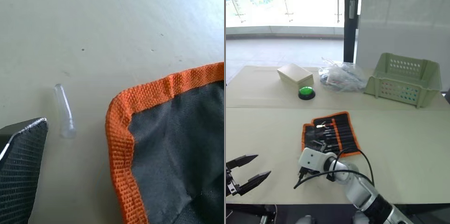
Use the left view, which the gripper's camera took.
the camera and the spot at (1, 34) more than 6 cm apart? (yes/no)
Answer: yes
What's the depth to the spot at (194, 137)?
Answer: The depth is 12.1 cm.
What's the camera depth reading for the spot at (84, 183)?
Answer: The spot at (84, 183) sits about 9.7 cm away.
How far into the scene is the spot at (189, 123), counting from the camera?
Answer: I'd say 12.5 cm.
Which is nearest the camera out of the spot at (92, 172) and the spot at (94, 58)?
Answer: It looks like the spot at (92, 172) is nearer.
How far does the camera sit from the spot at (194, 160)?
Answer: That's 11.5 cm.
